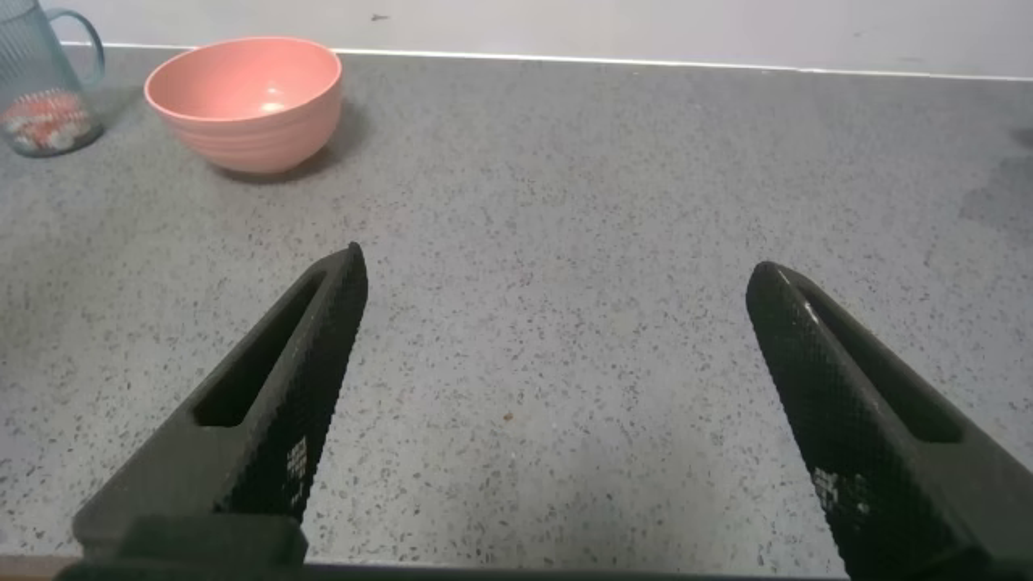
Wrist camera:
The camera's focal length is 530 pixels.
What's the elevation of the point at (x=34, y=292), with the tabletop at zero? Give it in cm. Its height is 0.0 cm.
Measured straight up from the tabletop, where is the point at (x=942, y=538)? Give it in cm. Its height is 19.0 cm.
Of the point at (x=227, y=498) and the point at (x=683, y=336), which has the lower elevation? It's the point at (x=683, y=336).
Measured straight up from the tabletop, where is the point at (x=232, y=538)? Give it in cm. Its height is 19.4 cm.
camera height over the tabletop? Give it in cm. The camera is at 25.8 cm.
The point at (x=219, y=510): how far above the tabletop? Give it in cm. Its height is 19.1 cm.
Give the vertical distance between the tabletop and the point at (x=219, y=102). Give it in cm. It's 3.4 cm up.
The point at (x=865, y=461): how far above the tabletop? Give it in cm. It's 18.3 cm up.
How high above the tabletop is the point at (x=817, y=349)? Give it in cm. It's 18.3 cm up.
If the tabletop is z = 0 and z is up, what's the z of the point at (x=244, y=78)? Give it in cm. Its height is 4.5 cm.
